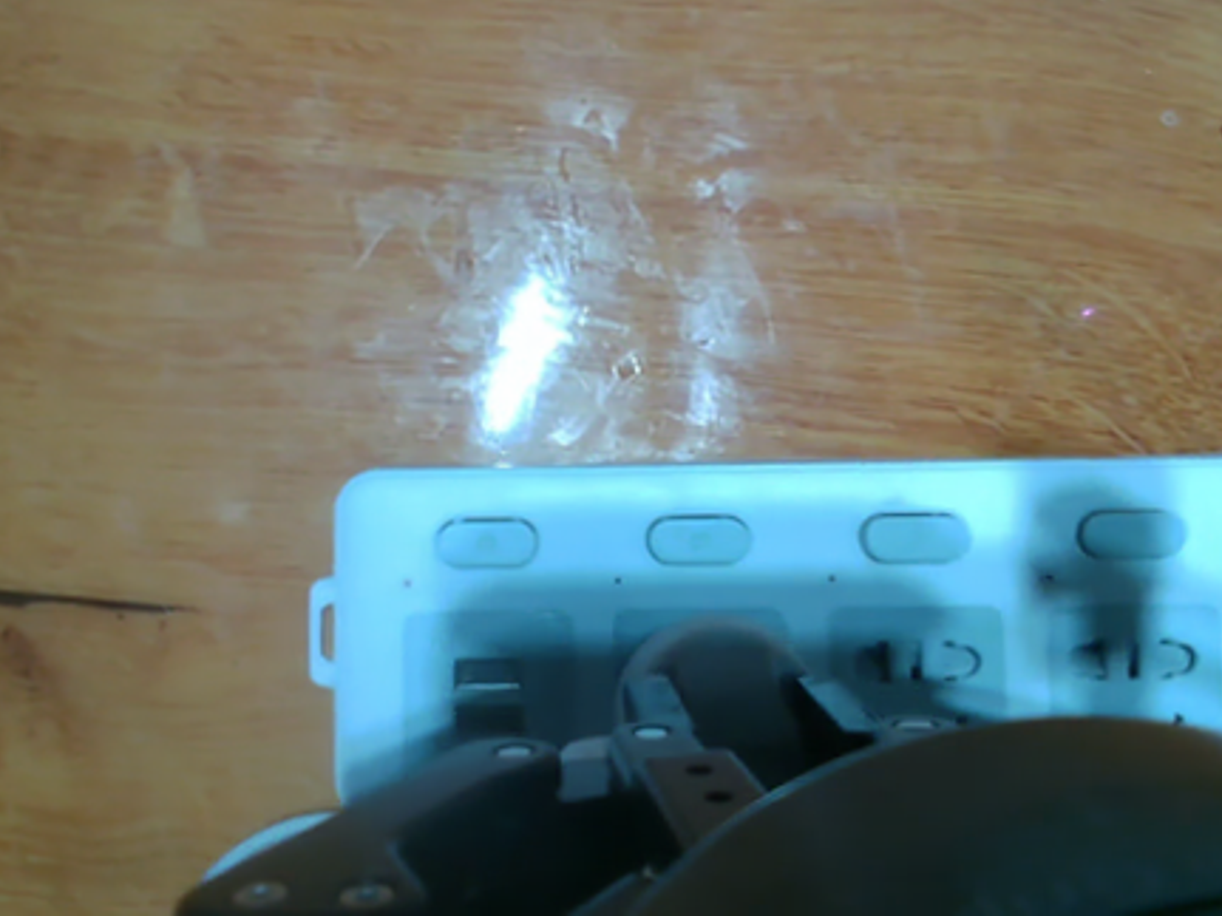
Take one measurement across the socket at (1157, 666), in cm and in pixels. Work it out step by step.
True span ≈ 3.3 cm
Edge pixels: (1050, 666), (1220, 666)
Span in the image = 1220 - 1050 = 170 px
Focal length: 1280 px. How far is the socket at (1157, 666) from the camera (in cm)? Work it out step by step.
Depth = focal length × true span / span in the image = 1280 × 3.3 / 170 = 24.8 cm
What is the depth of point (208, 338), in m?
0.29
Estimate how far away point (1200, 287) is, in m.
0.29
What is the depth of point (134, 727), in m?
0.28
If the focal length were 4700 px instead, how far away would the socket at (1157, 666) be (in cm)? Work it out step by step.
Depth = focal length × true span / span in the image = 4700 × 3.3 / 170 = 91.2 cm
